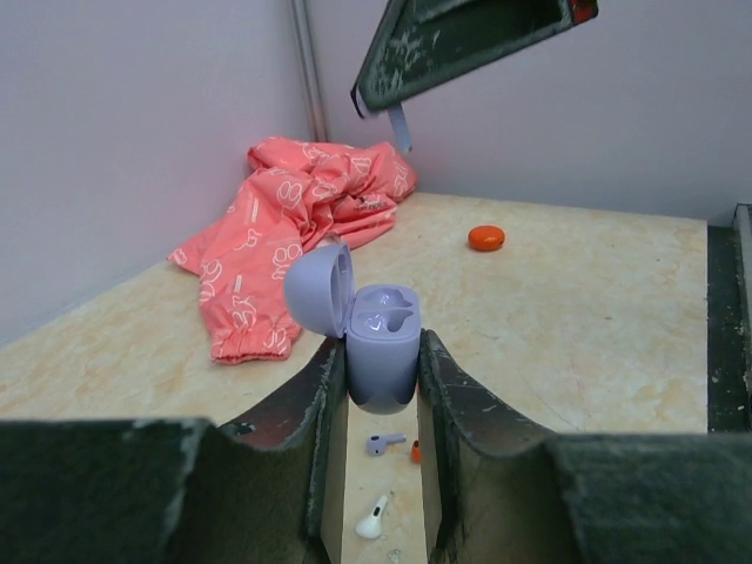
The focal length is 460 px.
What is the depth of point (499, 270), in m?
0.57
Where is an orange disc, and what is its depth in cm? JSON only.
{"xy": [484, 237], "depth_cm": 61.2}
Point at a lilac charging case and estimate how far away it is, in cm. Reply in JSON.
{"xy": [377, 316], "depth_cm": 13.2}
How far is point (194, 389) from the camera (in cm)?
44.1
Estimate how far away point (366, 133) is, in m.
0.90
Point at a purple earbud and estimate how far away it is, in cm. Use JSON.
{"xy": [377, 443], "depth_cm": 35.6}
